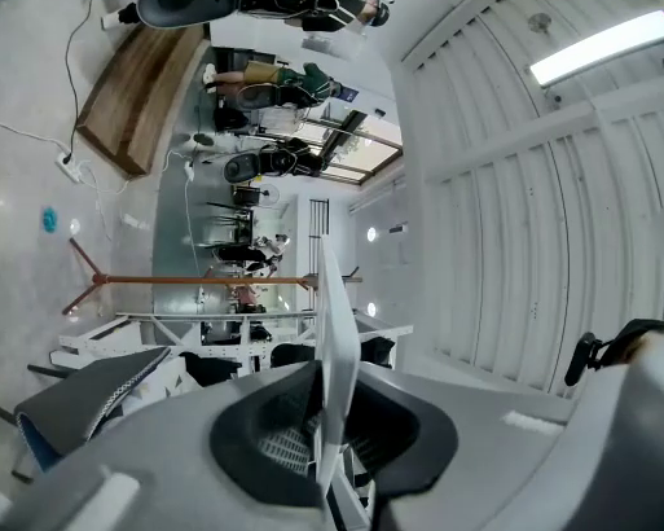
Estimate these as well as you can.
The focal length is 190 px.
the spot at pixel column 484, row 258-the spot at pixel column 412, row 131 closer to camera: the spot at pixel column 484, row 258
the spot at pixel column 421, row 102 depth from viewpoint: 1.9 m
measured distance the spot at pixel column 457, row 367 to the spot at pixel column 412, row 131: 2.6 m
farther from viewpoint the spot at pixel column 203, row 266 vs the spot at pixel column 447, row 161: the spot at pixel column 203, row 266
